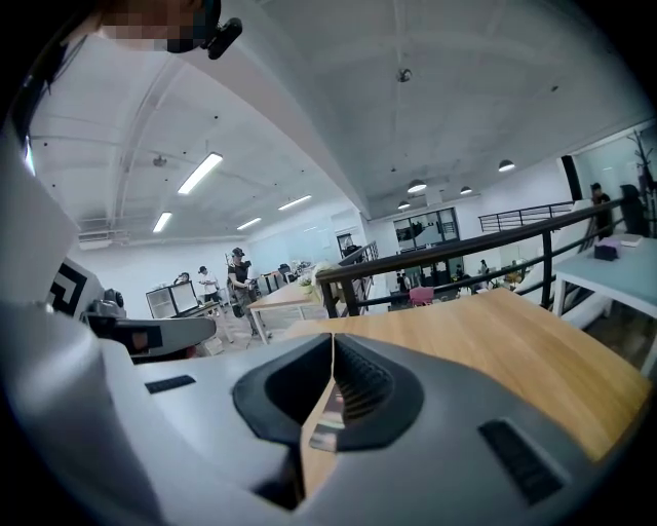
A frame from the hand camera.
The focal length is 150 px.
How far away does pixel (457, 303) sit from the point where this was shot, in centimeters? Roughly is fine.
60 cm

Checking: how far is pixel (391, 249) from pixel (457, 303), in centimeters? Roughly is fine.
601 cm

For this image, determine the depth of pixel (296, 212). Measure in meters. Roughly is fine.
5.78 m

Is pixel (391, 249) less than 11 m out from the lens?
yes

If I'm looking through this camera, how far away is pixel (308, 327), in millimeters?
800 mm

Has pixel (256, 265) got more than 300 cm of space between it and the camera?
yes

